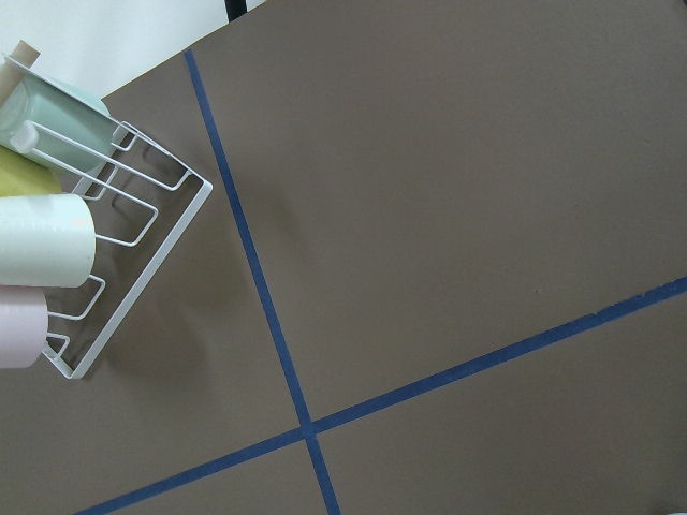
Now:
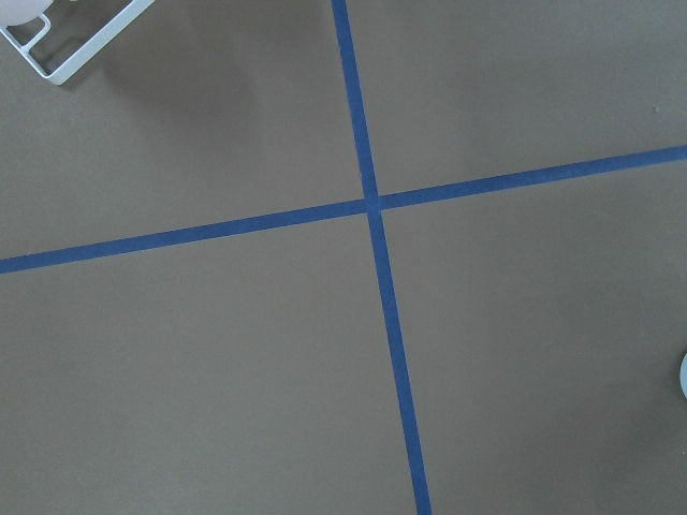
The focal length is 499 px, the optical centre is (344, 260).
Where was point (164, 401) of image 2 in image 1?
out of view
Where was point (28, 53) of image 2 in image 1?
[60, 359]
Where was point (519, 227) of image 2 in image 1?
[438, 430]
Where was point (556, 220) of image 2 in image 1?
[471, 416]
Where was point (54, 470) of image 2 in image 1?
out of view
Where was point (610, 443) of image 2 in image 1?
out of view
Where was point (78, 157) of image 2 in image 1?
[96, 430]
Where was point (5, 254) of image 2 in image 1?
out of view
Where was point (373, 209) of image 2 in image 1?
[309, 435]
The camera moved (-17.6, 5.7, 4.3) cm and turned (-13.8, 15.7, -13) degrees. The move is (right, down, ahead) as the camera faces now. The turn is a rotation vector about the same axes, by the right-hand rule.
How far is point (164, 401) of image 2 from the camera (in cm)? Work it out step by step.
In image 1: out of view, so can't triangulate
Depth by eye ≈ 35.1 cm
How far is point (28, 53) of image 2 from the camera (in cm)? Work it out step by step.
In image 1: (60, 359)
Lens distortion: small
Corrected for the turn = (60, 359) rotated by (13.8, -15.7, 13) degrees = (-164, 147)
Shift in x = -164 − 28 = -192 px
Pixels from centre = -164 − 344 = -508 px
Depth = (focal length × move right − pixels from centre × move ahead) / shift = (499 × (-17.6) − (-508) × 4.3) / (-192) = (-8782.4 − (-2184.4)) / (-192) = -6598 / (-192) = 34.4 cm
